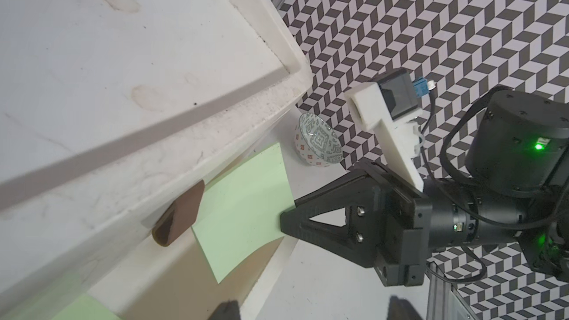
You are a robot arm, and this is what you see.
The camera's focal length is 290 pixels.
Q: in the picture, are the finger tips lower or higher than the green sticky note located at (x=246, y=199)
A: lower
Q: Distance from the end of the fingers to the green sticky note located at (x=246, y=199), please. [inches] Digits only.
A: 5.2
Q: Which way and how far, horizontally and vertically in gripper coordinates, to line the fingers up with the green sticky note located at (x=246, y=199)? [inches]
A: left 1.7, down 1.9
